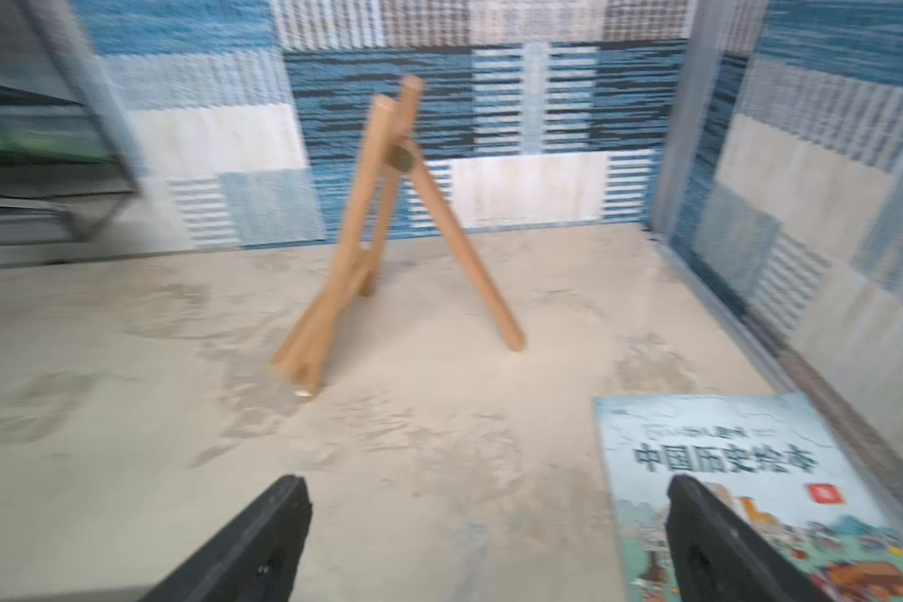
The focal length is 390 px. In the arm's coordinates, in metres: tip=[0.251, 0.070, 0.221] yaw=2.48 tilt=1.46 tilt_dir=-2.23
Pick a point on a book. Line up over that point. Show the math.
Book: pixel (747, 477)
Going straight down, the gripper lands: below the image
Error right in the image ≈ 0.203 m
Error up in the image ≈ 0.129 m
Image right, in the arm's axes = (cos(yaw), sin(yaw)) = (cos(2.48), sin(2.48)) = (-0.789, 0.614)
Image up, in the arm's axes = (-sin(yaw), cos(yaw)) = (-0.614, -0.789)
Move = error right * image right + error up * image up = 0.203 * (-0.789, 0.614) + 0.129 * (-0.614, -0.789) = (-0.239, 0.023) m
New position = tip + move = (0.251, 0.070) + (-0.239, 0.023) = (0.012, 0.093) m
Distance to move = sqrt((-0.239)^2 + 0.023^2) = 0.240 m
Already lined up (within 0.02 m)? 0.240 >= 0.02, so no
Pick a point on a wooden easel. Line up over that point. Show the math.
Wooden easel: pixel (382, 236)
Going straight down, the gripper lands: below the image
Error right in the image ≈ -0.126 m
Error up in the image ≈ 0.353 m
Image right, in the arm's axes = (cos(yaw), sin(yaw)) = (cos(2.48), sin(2.48)) = (-0.789, 0.614)
Image up, in the arm's axes = (-sin(yaw), cos(yaw)) = (-0.614, -0.789)
Move = error right * image right + error up * image up = -0.126 * (-0.789, 0.614) + 0.353 * (-0.614, -0.789) = (-0.117, -0.356) m
New position = tip + move = (0.251, 0.070) + (-0.117, -0.356) = (0.134, -0.286) m
Distance to move = sqrt((-0.117)^2 + (-0.356)^2) = 0.375 m
Already lined up (within 0.02 m)? 0.375 >= 0.02, so no
